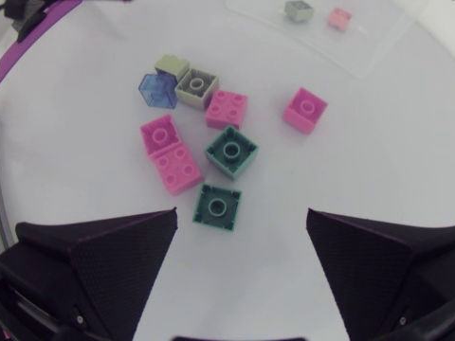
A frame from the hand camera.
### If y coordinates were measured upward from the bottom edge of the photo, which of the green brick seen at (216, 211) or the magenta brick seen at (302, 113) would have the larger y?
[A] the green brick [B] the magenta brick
B

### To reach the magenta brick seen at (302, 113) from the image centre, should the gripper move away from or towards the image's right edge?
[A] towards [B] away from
A

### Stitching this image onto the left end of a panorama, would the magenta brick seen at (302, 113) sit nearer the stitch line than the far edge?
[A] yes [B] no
A

